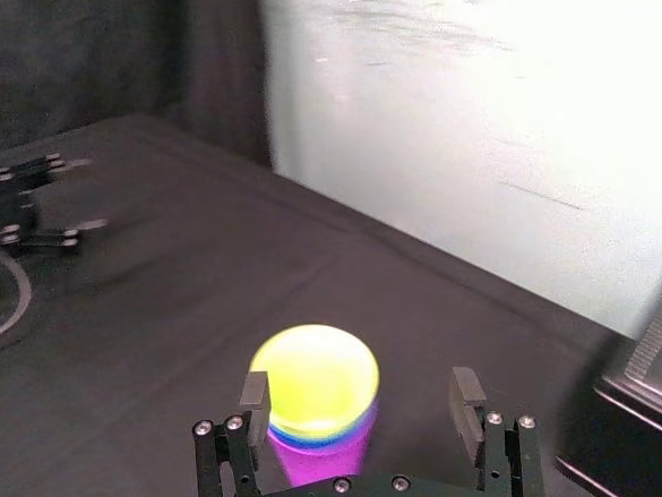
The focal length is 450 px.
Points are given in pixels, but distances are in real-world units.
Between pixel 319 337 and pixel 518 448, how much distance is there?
12.6 centimetres

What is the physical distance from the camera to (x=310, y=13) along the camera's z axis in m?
0.798

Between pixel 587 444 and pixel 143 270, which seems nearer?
pixel 587 444

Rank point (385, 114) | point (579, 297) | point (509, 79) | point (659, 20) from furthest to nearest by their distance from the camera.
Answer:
point (385, 114) → point (579, 297) → point (509, 79) → point (659, 20)

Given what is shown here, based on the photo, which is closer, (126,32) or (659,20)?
(659,20)

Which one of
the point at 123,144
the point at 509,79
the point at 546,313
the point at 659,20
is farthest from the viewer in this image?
the point at 123,144

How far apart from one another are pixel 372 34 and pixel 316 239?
41.8 cm

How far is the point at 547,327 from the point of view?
0.385 meters

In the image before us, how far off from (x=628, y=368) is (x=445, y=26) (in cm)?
54.9

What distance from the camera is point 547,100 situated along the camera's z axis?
0.577 m

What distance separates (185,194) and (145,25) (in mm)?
371

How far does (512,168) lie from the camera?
656mm

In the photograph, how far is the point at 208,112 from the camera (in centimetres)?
89.9

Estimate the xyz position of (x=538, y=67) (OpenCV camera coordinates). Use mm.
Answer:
(266, -233, 567)

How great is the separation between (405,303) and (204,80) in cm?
66.5

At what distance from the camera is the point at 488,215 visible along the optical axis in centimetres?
72.3

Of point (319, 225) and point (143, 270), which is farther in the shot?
point (319, 225)

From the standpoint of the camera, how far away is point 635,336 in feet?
0.832

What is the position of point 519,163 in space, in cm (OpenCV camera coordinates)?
(27.4, -12.3, 64.4)

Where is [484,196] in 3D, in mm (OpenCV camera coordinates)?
(246, -84, 712)

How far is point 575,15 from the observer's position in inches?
20.15

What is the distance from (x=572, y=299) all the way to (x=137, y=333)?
61.5 cm

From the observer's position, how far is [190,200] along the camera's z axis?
0.575m
